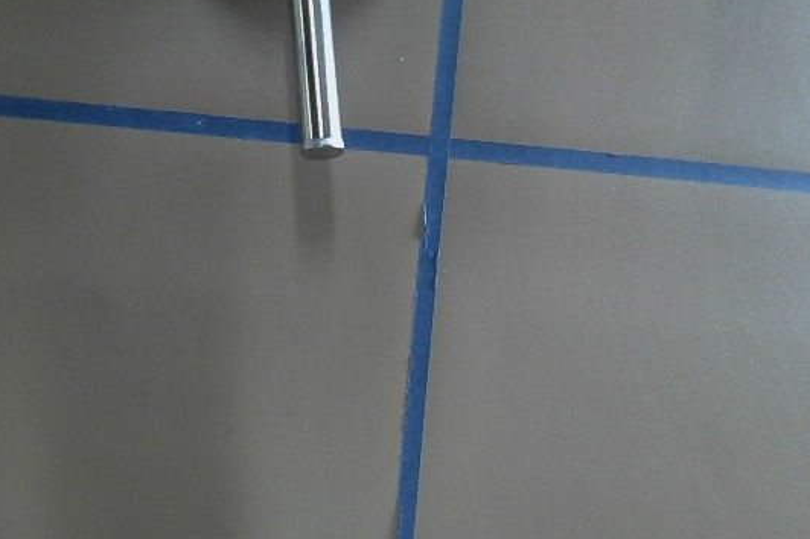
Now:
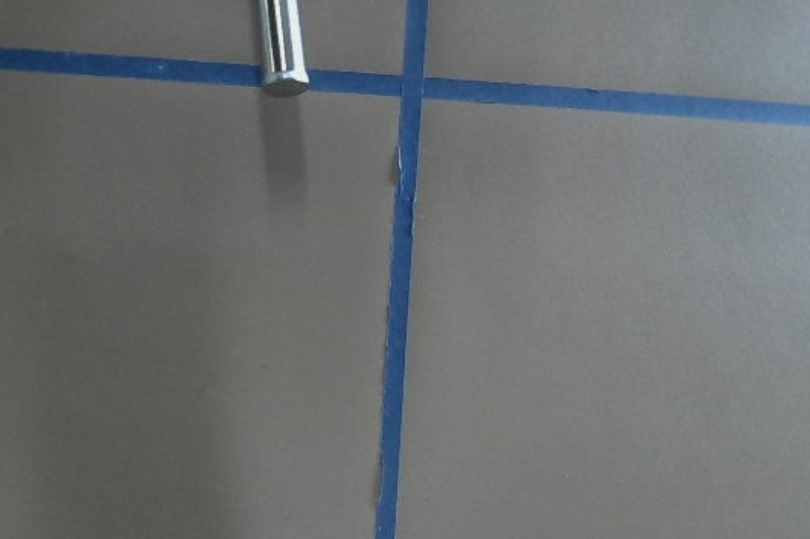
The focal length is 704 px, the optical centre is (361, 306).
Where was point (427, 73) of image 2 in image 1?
[453, 135]
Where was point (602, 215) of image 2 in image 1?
[618, 274]
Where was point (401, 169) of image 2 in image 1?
[426, 225]
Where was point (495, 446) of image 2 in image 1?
[510, 495]
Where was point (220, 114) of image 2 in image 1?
[254, 169]
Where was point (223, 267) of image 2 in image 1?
[252, 314]
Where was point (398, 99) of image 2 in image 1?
[425, 159]
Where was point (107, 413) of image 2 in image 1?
[135, 453]
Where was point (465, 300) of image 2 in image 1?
[484, 353]
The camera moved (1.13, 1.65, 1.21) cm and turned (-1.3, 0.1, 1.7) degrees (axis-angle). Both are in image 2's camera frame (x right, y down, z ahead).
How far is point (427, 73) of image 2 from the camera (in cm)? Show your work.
Match in image 1: (453, 135)
Lens distortion: small
With the camera's turn undone = (453, 135) rotated by (1.3, -0.1, -1.7) degrees = (447, 115)
Parallax in y = 115 - 73 = 42 px
Pixels from centre = 115 - 306 = -191 px
Depth = (focal length * move down - pixels from centre * move ahead) / parallax = (704 * 1.65 - (-191) * 1.21) / 42 = (1161.6 - (-231.11)) / 42 = 1392.71 / 42 = 33.2 cm
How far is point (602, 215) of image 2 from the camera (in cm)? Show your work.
Match in image 1: (618, 274)
Lens distortion: small
With the camera's turn undone = (618, 274) rotated by (1.3, -0.1, -1.7) degrees = (616, 250)
Parallax in y = 250 - 215 = 35 px
Pixels from centre = 250 - 306 = -56 px
Depth = (focal length * move down - pixels from centre * move ahead) / parallax = (704 * 1.65 - (-56) * 1.21) / 35 = (1161.6 - (-67.76)) / 35 = 1229.36 / 35 = 35.1 cm
